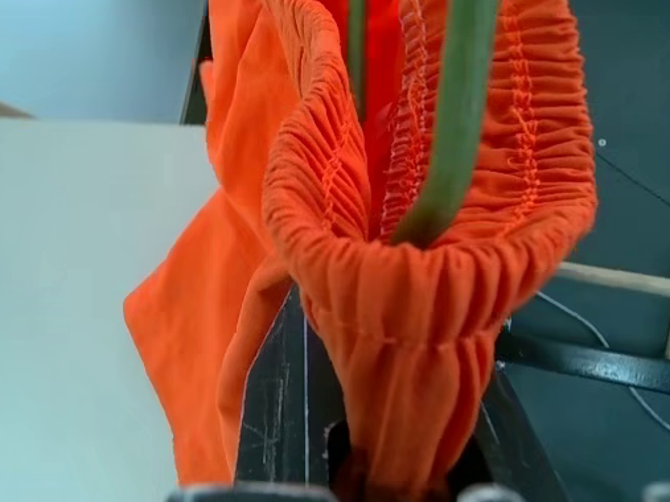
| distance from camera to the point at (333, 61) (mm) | 75 |
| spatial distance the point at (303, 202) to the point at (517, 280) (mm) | 28 |
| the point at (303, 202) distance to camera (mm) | 65 |
